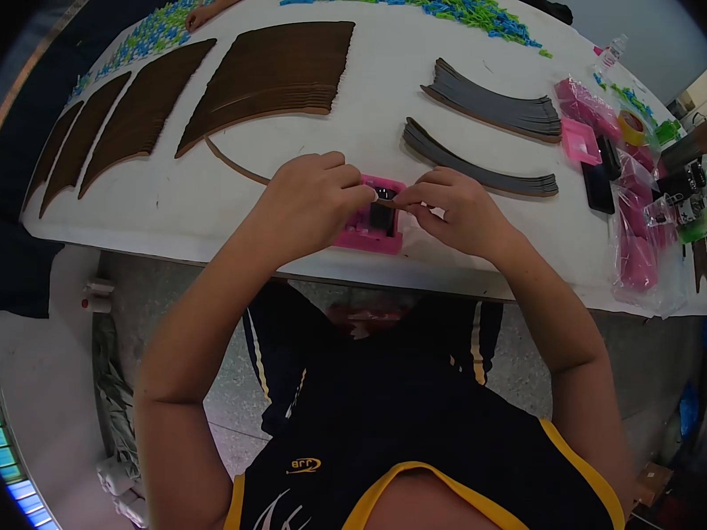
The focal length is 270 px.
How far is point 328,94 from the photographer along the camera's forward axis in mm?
402

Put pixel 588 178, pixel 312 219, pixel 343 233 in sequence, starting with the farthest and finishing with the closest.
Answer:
1. pixel 588 178
2. pixel 343 233
3. pixel 312 219

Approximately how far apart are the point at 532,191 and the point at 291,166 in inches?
15.39

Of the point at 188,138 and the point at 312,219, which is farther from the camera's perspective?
the point at 188,138

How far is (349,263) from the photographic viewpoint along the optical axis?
41.6 cm

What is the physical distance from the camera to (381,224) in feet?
1.117

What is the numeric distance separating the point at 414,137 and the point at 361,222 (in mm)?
187

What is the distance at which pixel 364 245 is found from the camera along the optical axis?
1.128 ft

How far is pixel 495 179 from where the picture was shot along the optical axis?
38.5cm

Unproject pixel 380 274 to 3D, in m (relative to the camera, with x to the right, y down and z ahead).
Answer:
(0.043, 0.015, 0.431)

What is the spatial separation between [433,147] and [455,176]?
0.128 metres

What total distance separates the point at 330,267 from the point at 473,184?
0.246m

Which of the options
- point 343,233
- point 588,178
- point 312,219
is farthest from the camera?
point 588,178

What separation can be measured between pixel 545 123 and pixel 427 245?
38.7 cm

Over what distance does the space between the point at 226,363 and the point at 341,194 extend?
3.555 ft

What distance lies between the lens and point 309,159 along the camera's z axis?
0.253m

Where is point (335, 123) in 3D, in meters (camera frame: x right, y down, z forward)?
(-0.032, -0.236, 0.409)

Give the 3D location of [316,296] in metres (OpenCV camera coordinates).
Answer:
(-0.148, 0.125, 1.071)

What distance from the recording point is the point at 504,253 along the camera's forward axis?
279 millimetres

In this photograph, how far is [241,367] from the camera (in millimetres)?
1029

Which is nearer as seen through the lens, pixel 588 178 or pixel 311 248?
pixel 311 248

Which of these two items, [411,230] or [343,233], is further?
[411,230]

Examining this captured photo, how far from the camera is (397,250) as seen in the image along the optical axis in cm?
35.4
